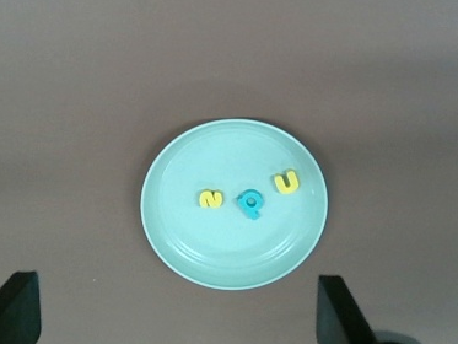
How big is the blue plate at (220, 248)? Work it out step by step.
Real span ≈ 19.8 cm
Edge pixels: (141, 204), (327, 204)
Span in pixels = 327 − 141 = 186 px
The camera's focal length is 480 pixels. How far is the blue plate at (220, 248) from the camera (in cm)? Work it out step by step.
Depth = focal length × real span / span in pixels = 480 × 19.8 / 186 = 51.1 cm
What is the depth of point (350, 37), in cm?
48.5
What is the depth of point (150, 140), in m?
0.51
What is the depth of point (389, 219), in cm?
53.6
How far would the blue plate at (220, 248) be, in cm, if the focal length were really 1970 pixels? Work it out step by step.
Depth = focal length × real span / span in pixels = 1970 × 19.8 / 186 = 209.7 cm
